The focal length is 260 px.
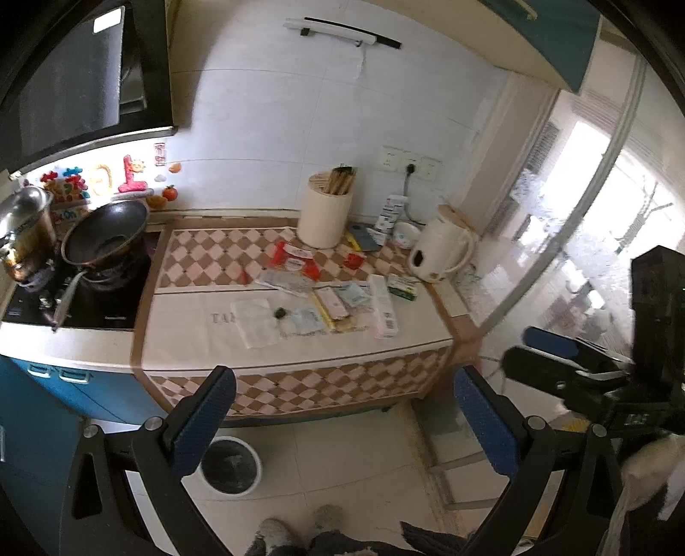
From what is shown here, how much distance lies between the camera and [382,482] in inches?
41.41

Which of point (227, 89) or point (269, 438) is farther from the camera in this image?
point (269, 438)

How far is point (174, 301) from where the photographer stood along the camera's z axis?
57.1cm

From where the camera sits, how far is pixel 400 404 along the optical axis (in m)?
1.371

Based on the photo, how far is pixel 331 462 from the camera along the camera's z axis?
3.534 ft

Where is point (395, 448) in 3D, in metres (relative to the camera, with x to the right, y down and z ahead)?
(0.274, 0.844, 1.202)

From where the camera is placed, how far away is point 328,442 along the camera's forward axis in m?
1.150

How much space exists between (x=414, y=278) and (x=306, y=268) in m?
0.368

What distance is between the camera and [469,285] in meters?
0.971

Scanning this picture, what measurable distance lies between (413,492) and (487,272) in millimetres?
1147

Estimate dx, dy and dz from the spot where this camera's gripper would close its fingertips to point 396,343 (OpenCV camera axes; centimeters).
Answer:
(13.7, 10.6, 53.9)

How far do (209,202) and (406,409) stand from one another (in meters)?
1.390

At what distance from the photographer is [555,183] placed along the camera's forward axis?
1.839 ft

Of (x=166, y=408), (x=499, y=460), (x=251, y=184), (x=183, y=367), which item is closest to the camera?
(x=499, y=460)

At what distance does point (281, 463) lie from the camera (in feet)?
3.325

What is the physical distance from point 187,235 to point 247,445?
0.805m

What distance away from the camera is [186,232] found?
0.750 m

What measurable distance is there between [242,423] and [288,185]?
40.30 inches

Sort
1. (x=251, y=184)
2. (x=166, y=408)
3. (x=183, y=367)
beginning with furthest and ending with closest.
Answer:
(x=251, y=184)
(x=166, y=408)
(x=183, y=367)

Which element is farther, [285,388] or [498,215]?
[498,215]

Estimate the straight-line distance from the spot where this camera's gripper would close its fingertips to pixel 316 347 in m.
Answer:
0.489

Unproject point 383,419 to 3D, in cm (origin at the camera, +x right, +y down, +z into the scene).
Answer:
(21.6, 71.3, 130.6)

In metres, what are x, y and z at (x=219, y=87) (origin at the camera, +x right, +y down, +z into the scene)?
(-0.347, -0.564, 0.501)

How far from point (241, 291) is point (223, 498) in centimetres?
101.6

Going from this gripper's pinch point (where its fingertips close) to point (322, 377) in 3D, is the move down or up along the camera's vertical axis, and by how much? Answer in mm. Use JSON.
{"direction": "down", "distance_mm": 182}

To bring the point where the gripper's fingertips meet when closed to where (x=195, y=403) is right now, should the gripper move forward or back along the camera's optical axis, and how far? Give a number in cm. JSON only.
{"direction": "back", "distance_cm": 5.0}

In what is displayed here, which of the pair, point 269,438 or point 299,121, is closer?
point 299,121
